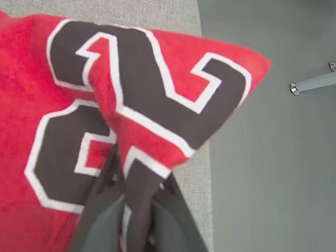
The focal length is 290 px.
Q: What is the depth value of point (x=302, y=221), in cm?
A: Estimated at 83.9 cm.
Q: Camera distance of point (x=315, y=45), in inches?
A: I'd say 41.8 in.
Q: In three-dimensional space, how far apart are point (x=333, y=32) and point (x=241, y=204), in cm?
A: Roughly 77.0 cm.
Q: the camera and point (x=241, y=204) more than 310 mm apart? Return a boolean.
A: true
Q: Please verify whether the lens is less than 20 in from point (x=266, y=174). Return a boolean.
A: false
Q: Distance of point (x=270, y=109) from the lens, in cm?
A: It's 89.0 cm away.
